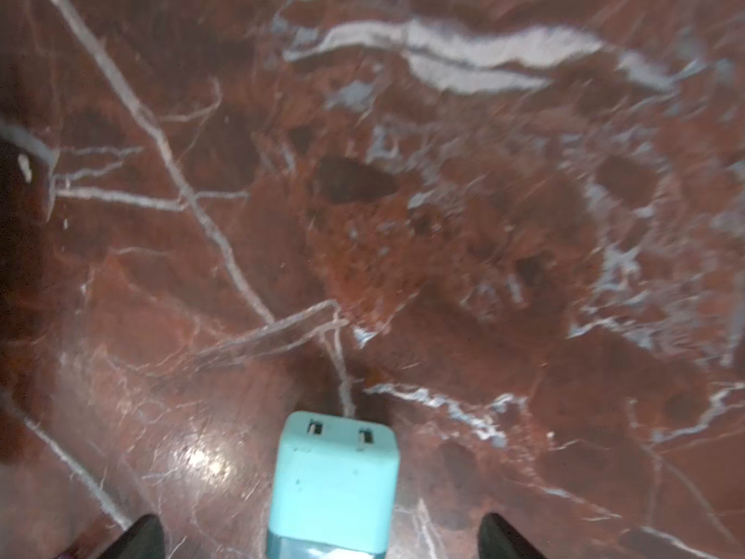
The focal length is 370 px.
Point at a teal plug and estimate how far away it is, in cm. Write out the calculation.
Location: (339, 455)
Opposite edges: (273, 488), (393, 506)
Apparent size = √((393 − 273)² + (506 − 488)²) = 121 px
Real size ≈ 3.9 cm
Distance from the camera = focal length × real size / apparent size = 370 × 3.9 / 121 = 11.9 cm
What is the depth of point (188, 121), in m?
0.130
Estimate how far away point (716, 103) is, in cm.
11.6
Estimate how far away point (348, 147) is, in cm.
12.7
